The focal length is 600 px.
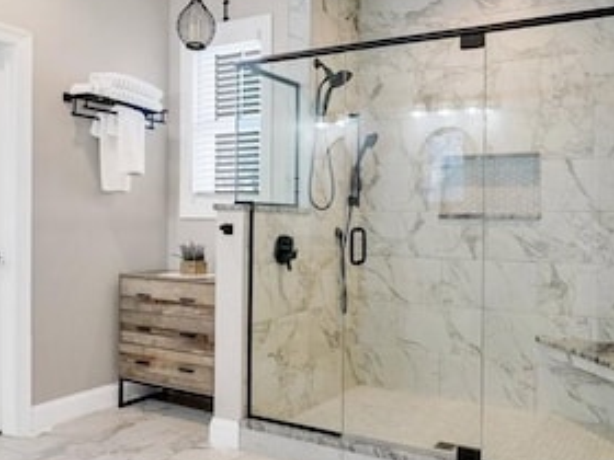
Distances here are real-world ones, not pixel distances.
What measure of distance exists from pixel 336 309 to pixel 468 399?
93 cm

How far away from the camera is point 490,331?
3374 mm

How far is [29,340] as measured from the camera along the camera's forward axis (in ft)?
11.5

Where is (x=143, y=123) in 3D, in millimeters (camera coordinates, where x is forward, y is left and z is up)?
(3860, 987, 662)

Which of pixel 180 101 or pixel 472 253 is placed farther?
pixel 180 101

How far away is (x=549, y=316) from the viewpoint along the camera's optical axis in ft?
10.5

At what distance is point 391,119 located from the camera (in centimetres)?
355

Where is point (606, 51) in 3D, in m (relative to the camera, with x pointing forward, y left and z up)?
(2.86, -1.51, 0.90)

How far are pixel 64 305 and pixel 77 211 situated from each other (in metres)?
0.56

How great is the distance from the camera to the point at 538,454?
2616mm

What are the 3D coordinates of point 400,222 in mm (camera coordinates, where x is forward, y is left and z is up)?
(3632, -586, 48)

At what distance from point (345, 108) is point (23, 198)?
1838 mm

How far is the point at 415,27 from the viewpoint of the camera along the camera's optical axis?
4032 millimetres

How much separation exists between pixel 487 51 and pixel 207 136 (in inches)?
78.8

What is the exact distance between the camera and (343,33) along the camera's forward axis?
4043 millimetres

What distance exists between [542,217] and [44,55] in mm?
2930

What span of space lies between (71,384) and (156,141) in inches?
63.8

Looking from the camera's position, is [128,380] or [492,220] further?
[128,380]

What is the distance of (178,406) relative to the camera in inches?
157

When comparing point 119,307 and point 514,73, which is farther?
point 119,307

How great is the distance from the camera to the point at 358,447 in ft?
9.20
